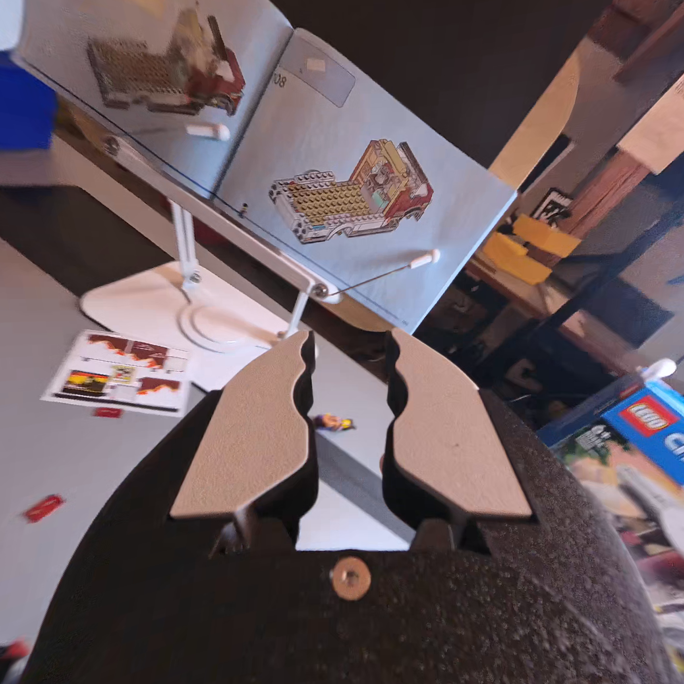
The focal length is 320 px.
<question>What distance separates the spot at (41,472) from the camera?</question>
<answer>221 mm</answer>
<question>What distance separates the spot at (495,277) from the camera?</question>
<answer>1357 mm</answer>
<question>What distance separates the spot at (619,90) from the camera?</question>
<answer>4534 mm</answer>
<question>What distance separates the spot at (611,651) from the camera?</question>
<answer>42 mm</answer>
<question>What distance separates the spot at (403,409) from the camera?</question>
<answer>87 mm</answer>
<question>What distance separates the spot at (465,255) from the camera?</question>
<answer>242 mm</answer>
